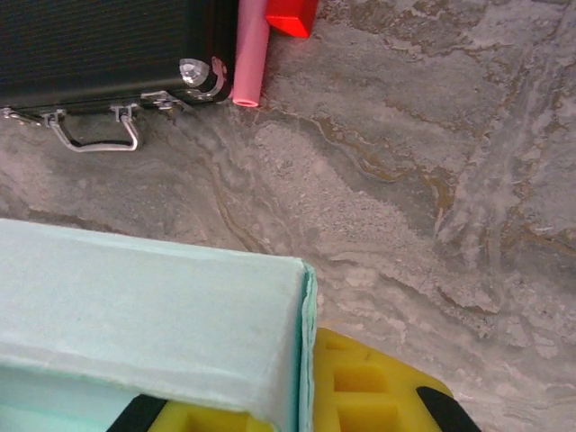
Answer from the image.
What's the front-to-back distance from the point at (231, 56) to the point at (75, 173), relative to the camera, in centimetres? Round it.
9
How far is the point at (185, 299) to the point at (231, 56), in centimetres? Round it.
27
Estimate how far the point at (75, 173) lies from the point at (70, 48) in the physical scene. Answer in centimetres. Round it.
13
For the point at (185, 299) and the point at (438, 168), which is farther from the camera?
point at (438, 168)
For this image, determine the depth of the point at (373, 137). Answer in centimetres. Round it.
27
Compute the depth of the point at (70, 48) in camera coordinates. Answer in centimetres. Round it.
30
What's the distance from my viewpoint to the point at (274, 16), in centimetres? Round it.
27
